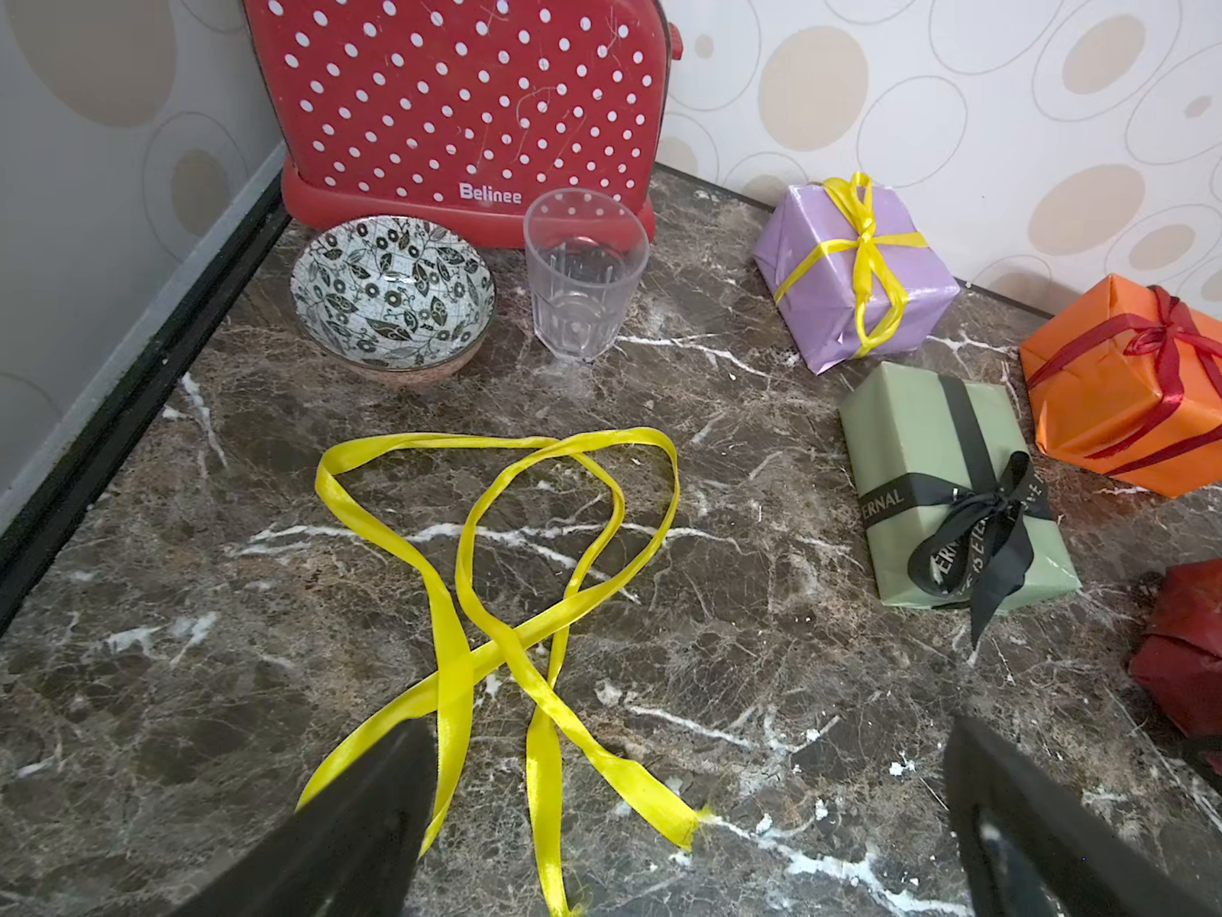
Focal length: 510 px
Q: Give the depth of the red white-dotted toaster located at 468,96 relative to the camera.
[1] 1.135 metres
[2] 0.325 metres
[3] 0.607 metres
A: 2
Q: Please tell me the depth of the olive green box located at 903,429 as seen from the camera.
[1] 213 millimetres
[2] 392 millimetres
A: 2
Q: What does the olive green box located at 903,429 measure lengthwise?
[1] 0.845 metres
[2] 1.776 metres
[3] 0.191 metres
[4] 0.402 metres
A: 3
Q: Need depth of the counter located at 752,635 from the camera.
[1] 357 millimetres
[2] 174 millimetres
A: 1
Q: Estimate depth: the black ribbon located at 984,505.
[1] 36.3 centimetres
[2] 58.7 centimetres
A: 1
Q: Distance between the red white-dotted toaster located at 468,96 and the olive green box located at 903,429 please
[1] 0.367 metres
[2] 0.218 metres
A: 1
